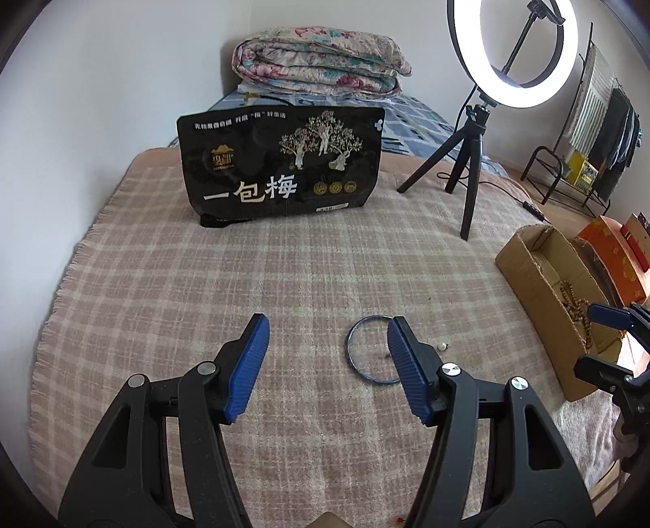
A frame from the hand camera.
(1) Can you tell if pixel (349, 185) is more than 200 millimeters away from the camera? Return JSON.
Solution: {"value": true}
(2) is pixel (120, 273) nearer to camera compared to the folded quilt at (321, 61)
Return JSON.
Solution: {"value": true}
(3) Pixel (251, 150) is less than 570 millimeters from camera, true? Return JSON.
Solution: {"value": true}
